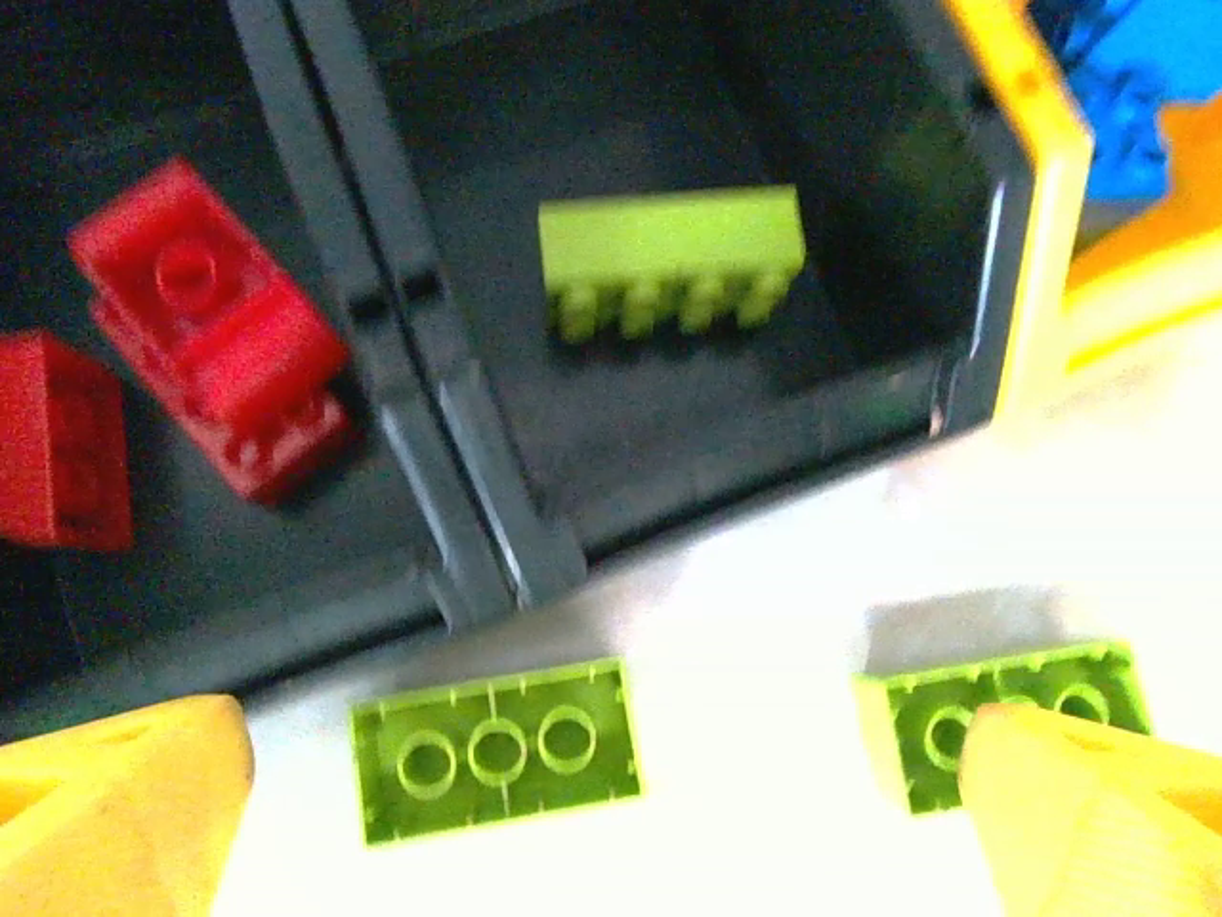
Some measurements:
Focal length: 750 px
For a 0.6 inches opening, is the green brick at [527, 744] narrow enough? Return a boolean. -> False
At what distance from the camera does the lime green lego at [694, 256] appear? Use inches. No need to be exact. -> 7
